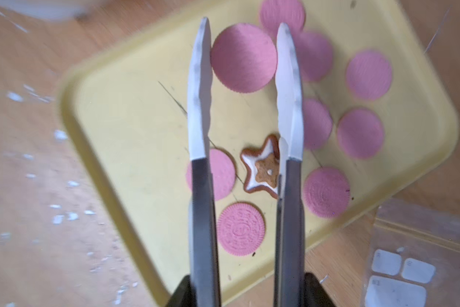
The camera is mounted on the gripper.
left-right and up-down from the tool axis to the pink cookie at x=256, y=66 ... Right 6 millimeters, up 66 millimeters.
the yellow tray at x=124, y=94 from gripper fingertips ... 185 millimeters.
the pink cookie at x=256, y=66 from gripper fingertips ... 93 millimeters.
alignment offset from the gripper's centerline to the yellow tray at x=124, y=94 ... Left 106 millimeters, up 29 millimeters.
